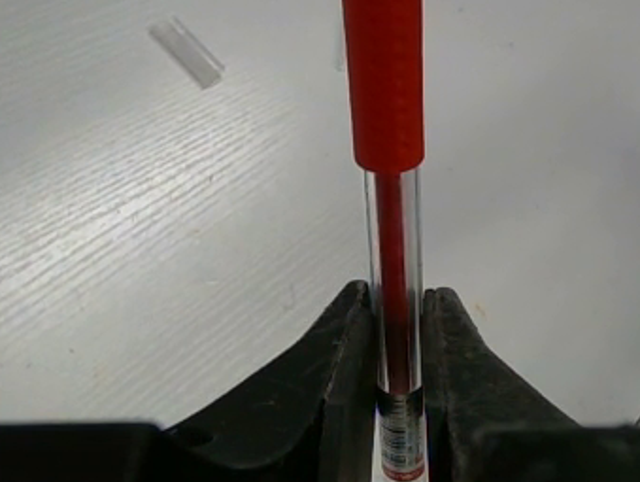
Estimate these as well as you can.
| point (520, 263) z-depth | 45.1 centimeters. |
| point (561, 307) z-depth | 45.0 centimeters. |
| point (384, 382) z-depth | 13.3 centimeters. |
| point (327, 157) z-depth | 43.1 centimeters. |
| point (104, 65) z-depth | 40.6 centimeters. |
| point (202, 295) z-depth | 38.1 centimeters. |
